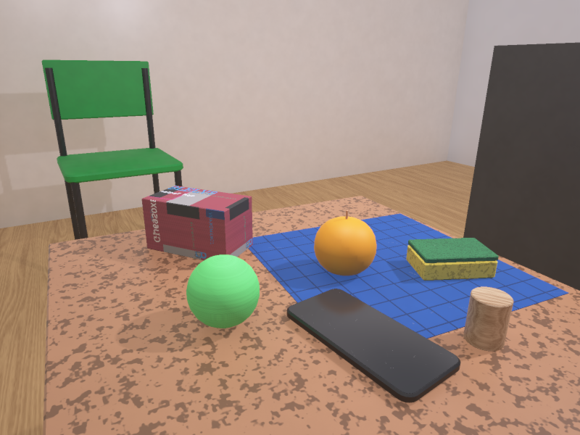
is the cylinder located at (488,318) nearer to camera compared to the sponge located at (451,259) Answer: yep
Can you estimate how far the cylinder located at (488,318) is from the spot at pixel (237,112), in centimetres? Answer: approx. 259.8 centimeters
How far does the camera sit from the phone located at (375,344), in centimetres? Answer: approx. 35.8 centimeters
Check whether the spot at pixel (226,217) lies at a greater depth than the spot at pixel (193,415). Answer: yep
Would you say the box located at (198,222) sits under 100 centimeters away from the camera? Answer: yep
